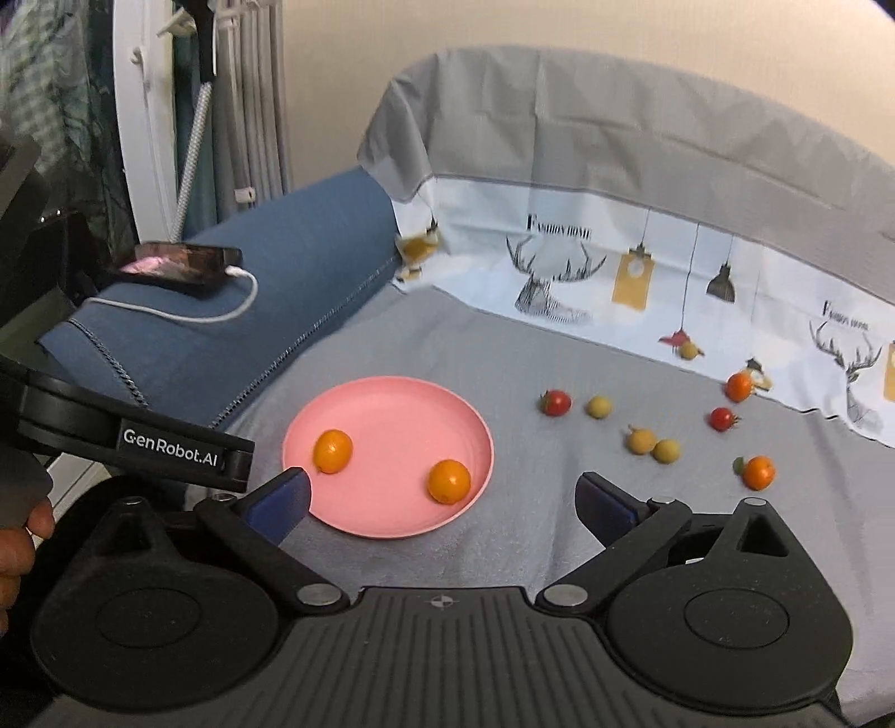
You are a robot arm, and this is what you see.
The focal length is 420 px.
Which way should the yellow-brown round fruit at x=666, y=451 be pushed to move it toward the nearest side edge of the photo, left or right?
Right.
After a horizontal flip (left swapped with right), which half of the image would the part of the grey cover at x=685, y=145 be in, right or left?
Left.
